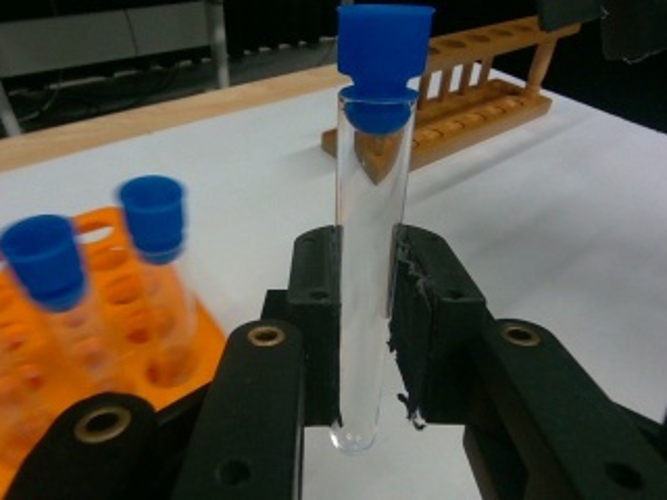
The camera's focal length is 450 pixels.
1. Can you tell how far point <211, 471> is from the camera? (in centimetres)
around 4.7cm
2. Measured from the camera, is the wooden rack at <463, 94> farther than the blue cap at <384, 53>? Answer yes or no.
yes
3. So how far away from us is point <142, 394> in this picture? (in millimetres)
around 143mm
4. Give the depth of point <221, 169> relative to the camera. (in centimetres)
around 34.0cm
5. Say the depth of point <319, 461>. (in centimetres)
around 18.0cm
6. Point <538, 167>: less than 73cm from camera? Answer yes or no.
yes
